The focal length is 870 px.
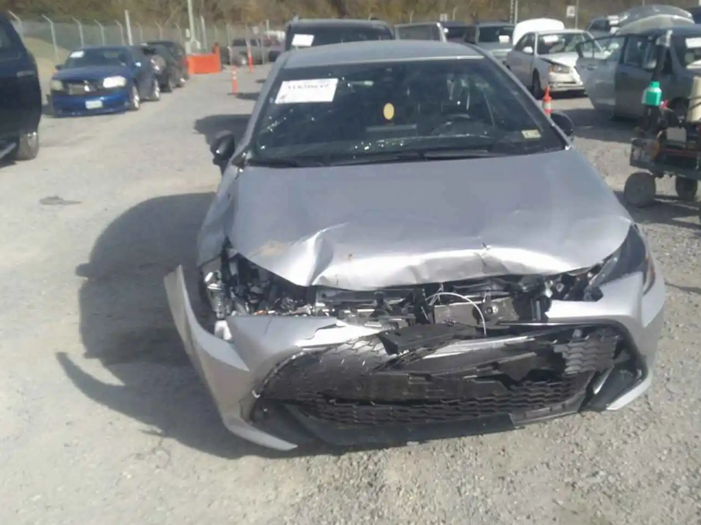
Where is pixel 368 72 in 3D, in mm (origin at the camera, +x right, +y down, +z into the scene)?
(111, -1155, 5361)

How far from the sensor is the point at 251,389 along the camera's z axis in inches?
140

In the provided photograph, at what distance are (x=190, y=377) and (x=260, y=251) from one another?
156 cm

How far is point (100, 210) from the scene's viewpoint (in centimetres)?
959

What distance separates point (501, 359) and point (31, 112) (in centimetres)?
1085

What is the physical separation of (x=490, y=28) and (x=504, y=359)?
2582cm

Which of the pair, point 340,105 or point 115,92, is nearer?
point 340,105

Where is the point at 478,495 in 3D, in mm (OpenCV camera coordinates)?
(545, 996, 3670)

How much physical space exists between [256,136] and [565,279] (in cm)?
208

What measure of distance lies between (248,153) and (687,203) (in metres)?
5.57

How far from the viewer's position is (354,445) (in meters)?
3.72

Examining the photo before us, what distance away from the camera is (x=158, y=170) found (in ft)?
39.6

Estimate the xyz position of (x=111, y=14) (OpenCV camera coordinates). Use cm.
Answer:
(-1256, -1310, 4746)

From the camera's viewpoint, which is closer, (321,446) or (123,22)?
(321,446)

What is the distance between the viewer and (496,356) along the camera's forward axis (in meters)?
3.45

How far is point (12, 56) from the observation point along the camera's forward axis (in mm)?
12301

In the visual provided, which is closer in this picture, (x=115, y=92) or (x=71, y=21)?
(x=115, y=92)

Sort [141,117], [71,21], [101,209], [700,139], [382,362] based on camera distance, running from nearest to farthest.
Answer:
[382,362] < [700,139] < [101,209] < [141,117] < [71,21]

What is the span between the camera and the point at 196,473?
3997 millimetres

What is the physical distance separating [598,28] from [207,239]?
107 ft

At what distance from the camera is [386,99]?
203 inches

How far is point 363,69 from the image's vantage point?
212 inches

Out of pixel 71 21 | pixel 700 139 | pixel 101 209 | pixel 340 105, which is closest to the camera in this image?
pixel 340 105
